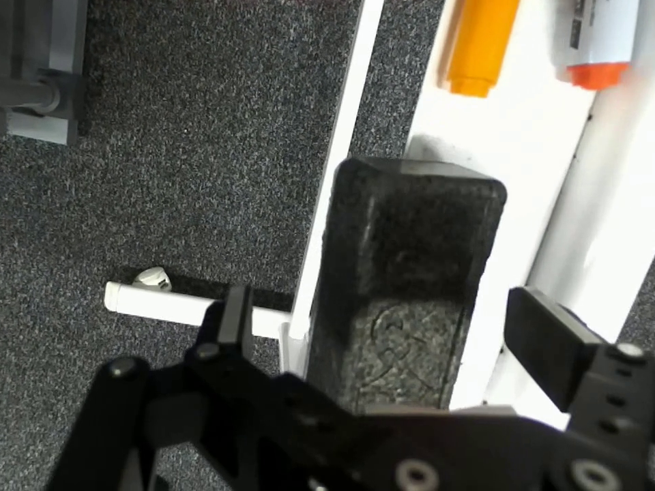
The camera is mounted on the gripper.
1. How much further from the lens than the black block-shaped eraser at (x=401, y=273) is point (x=564, y=196) (inches)? Answer in JSON.
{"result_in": 1.5}
2. Between point (x=387, y=391) and point (x=244, y=252), what's the distance (inches)? Answer in JSON.
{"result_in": 30.5}
3. Tell me the distance from the camera to the white tray at (x=456, y=136). Answer in inches. Answer in JSON.
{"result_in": 7.4}
